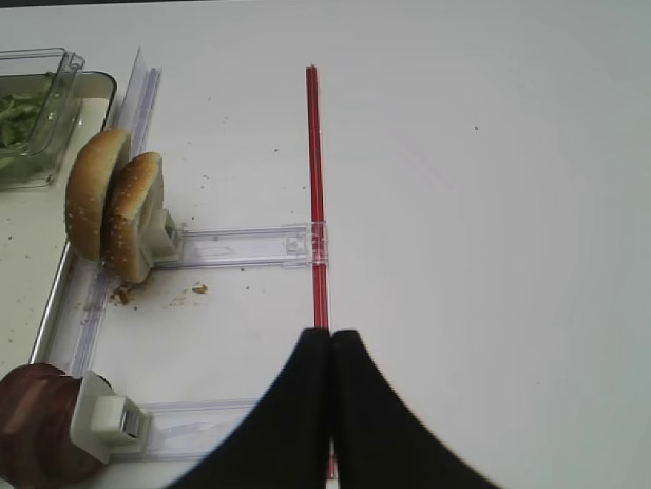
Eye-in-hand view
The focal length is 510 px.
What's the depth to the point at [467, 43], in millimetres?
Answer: 542
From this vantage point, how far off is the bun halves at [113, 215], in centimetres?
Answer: 31.6
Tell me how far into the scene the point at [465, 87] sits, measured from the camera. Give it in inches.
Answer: 19.8
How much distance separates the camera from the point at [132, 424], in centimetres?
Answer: 29.8
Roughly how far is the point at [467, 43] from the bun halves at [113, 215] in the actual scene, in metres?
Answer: 0.410
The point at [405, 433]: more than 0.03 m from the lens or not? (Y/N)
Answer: Y
